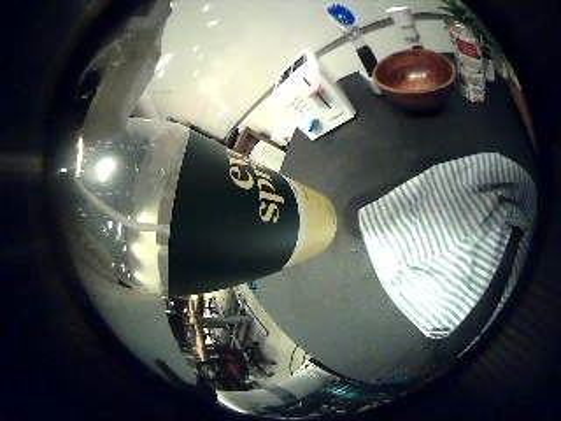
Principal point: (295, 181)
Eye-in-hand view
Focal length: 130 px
[request] From where this photo was taken, how far away is the spot at (319, 123)? (Unit: cm) Leave out the unit.
[reply] 35.9
[request] Give the 3D distance separating the spot at (197, 81) and the spot at (319, 123). (Unit: cm) Leave out the unit.
[reply] 105.2
[request] Is the camera closer to the spot at (391, 213) than to the spot at (197, 81)? (yes/no)
[reply] Yes
[request] Give me the range from the camera to the spot at (298, 65). (Unit: cm) Leave out the unit.
[reply] 32.4
[request] Estimate the distance between the camera and the spot at (342, 118). (Unit: cm) Leave out the unit.
[reply] 33.6
[request] Is the spot at (355, 269) or the spot at (365, 88) the nearer one?
[reply] spot at (355, 269)
[request] What's the as-the-crow-flies distance from the spot at (342, 118) to the spot at (298, 65)? (Unit: cm) Leave out the unit.
[reply] 21.6
[request] distance between the spot at (355, 269) and the spot at (391, 213)? (Unit: cm) Leave out the unit.
[reply] 12.0
